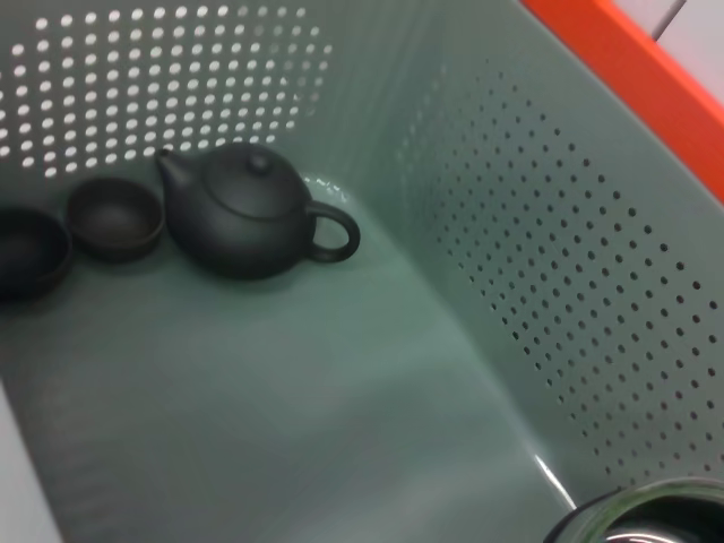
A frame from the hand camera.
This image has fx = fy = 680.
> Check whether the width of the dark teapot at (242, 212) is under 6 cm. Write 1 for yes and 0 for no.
0
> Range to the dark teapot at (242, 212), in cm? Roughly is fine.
35
